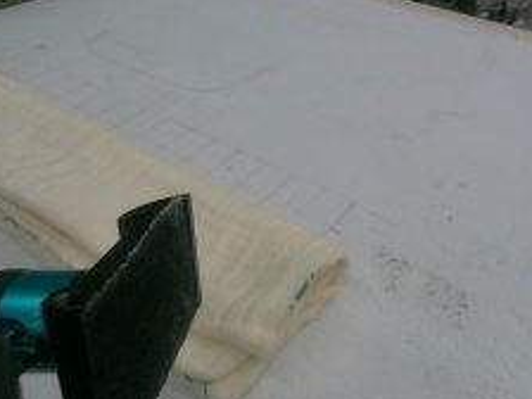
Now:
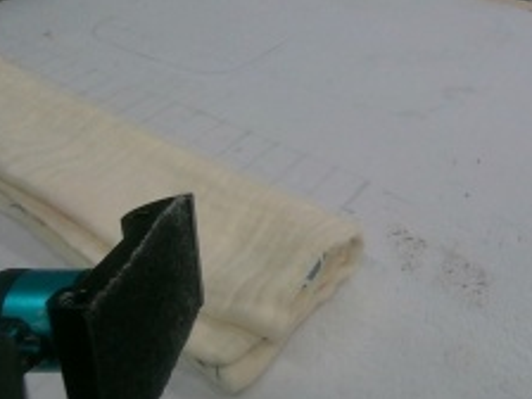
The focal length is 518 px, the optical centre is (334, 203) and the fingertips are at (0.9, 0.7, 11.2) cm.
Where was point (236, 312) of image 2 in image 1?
[224, 330]
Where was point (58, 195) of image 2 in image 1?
[50, 210]
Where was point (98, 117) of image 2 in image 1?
[92, 132]
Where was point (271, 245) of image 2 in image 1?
[260, 265]
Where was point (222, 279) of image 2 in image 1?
[211, 296]
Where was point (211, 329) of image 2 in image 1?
[199, 346]
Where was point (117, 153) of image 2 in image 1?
[110, 169]
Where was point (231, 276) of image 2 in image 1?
[220, 294]
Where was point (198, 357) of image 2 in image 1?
[186, 373]
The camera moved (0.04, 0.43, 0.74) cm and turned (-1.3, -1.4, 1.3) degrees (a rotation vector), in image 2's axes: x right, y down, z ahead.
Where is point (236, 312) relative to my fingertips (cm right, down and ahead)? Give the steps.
In image 1: (224, 330)
Lens distortion: small
Corrected for the turn = (224, 330) rotated by (1.3, 1.4, -1.3) degrees = (240, 319)
Parallax in y = 319 - 312 = 7 px, too small to triangulate
Estimated depth ≈ 17.8 cm
Right of the camera = (x - centre x) × depth / focal length = (236 - 334) × 17.8 / 518 = -3.4 cm
Down from the camera = (y - centre y) × depth / focal length = (312 - 203) × 17.8 / 518 = 3.7 cm
From the fingertips = (right, down, depth) - fingertips = (-3.4, 3.7, 17.8) - (0.9, 0.7, 11.2) = (-4.3, 3.0, 6.6) cm
Between the fingers? no
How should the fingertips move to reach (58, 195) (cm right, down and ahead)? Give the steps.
In image 1: (50, 210)
Lens distortion: small
Corrected for the turn = (50, 210) rotated by (1.3, 1.4, -1.3) degrees = (66, 204)
Parallax in y = 204 - 195 = 9 px, too small to triangulate
Estimated depth ≈ 23.2 cm
Right of the camera = (x - centre x) × depth / focal length = (58 - 334) × 23.2 / 518 = -12.4 cm
Down from the camera = (y - centre y) × depth / focal length = (195 - 203) × 23.2 / 518 = -0.4 cm
From the fingertips = (right, down, depth) - fingertips = (-12.4, -0.4, 23.2) - (0.9, 0.7, 11.2) = (-13.3, -1.1, 12.0) cm
Between the fingers? no
